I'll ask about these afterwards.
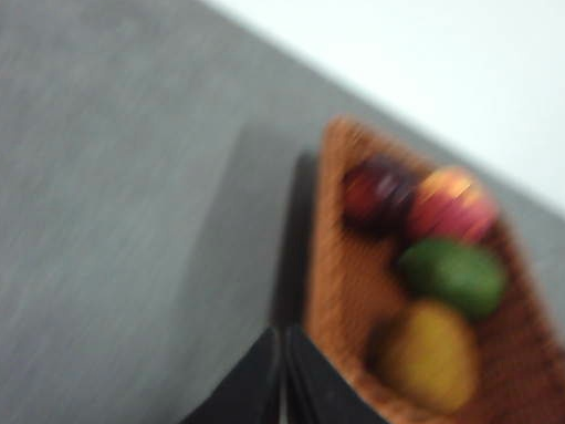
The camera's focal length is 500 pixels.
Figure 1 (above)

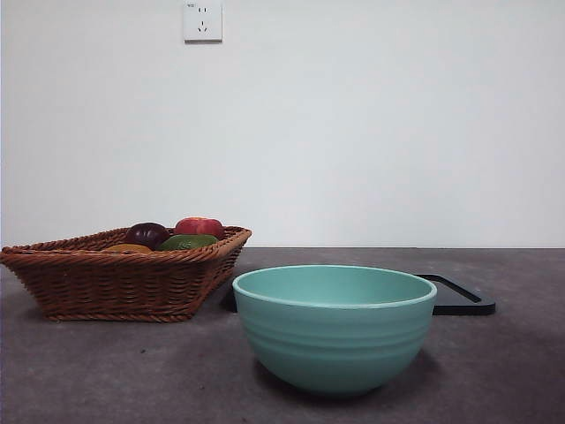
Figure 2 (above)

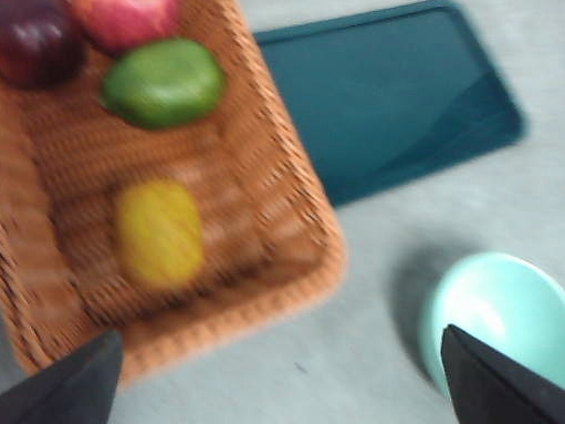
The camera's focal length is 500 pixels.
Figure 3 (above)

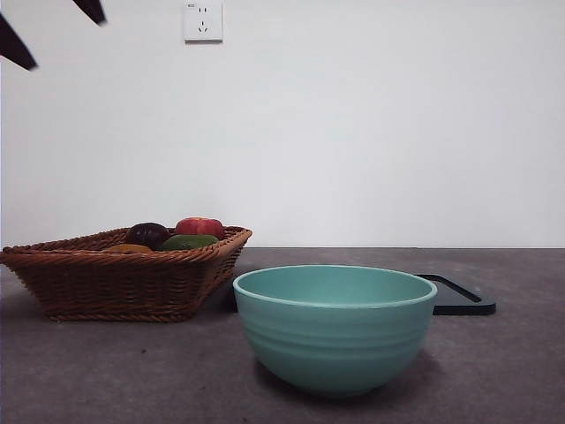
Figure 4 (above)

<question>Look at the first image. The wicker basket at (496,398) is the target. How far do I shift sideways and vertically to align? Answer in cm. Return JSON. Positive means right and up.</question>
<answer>{"right_cm": 14.3, "up_cm": -16.1}</answer>
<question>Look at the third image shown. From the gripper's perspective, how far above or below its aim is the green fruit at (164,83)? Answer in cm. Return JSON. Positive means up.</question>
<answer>{"up_cm": 4.0}</answer>
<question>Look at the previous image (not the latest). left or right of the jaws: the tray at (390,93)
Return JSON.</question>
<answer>{"estimate": "right"}</answer>
